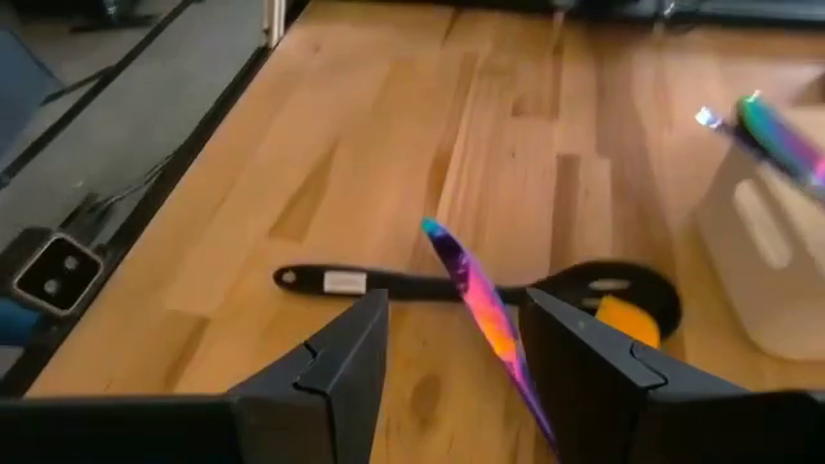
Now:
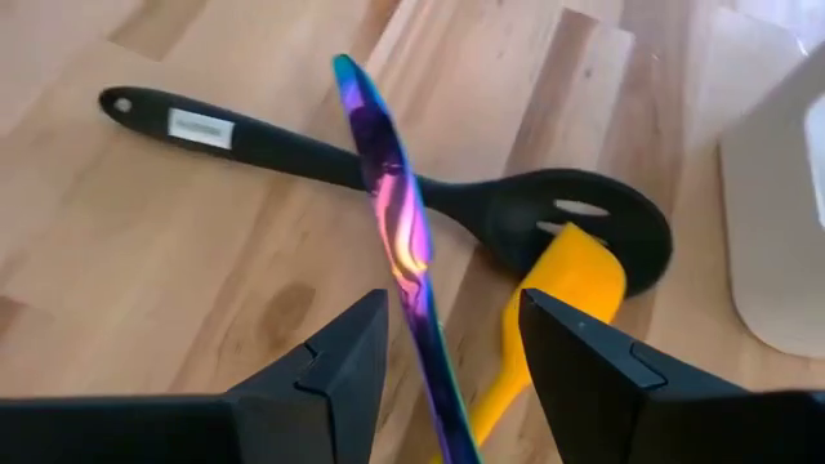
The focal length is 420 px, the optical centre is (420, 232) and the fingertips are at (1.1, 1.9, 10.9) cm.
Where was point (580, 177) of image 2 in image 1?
[602, 263]
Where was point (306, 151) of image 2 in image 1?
[416, 283]
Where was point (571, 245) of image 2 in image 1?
[611, 310]
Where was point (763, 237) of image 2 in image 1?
[744, 281]
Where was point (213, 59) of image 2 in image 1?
[335, 235]
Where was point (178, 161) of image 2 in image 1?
[329, 307]
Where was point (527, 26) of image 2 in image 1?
[537, 166]
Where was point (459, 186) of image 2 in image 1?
[521, 286]
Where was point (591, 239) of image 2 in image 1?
[624, 303]
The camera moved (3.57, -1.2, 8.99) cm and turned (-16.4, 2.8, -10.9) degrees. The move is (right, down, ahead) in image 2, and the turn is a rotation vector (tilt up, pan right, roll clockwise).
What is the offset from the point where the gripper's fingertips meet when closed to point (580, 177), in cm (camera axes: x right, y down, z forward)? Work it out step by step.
Same point in image 1: (602, 263)
Lens distortion: small
Without the rotation = (602, 263) rotated by (16.4, -2.8, 10.9) degrees = (582, 175)
Shift in x = 582 − 580 = 2 px, too small to triangulate
Estimated depth ≈ 17.9 cm
Right of the camera = (x − centre x) × depth ÷ focal length = (580 − 420) × 17.9 ÷ 420 = 6.8 cm
Down from the camera = (y − centre y) × depth ÷ focal length = (177 − 232) × 17.9 ÷ 420 = -2.3 cm
Offset = (right, down, depth) − fingertips = (6.8, -2.3, 17.9) − (1.1, 1.9, 10.9) = (5.7, -4.2, 7.0) cm
Between the fingers? no
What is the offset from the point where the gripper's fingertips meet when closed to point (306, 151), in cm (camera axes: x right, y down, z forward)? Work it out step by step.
Same point in image 1: (416, 283)
Lens distortion: small
Without the rotation = (416, 283) rotated by (16.4, -2.8, 10.9) degrees = (397, 159)
Shift in x = 397 − 306 = 91 px
Pixels from centre = 397 − 420 = -23 px
Depth = (focal length × move right − pixels from centre × move ahead) ÷ shift = (420 × 3.57 − (-23) × 8.99) ÷ 91 = (1499.4 − (-206.77)) ÷ 91 = 1706.17 ÷ 91 = 18.7 cm
Right of the camera = (x − centre x) × depth ÷ focal length = (306 − 420) × 18.7 ÷ 420 = -5.1 cm
Down from the camera = (y − centre y) × depth ÷ focal length = (151 − 232) × 18.7 ÷ 420 = -3.6 cm
Offset = (right, down, depth) − fingertips = (-5.1, -3.6, 18.7) − (1.1, 1.9, 10.9) = (-6.2, -5.5, 7.8) cm
Between the fingers? no
